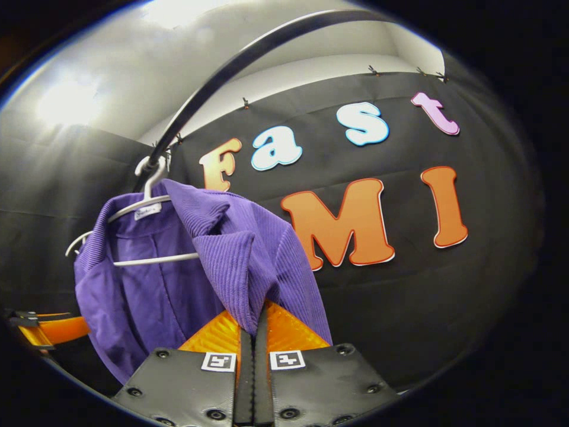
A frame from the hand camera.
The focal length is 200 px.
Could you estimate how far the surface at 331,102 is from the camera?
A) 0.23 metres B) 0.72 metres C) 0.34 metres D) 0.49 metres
B
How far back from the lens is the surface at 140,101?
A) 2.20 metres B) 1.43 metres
B
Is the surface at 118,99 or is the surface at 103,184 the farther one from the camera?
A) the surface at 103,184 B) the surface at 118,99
B
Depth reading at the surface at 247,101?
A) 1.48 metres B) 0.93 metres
B
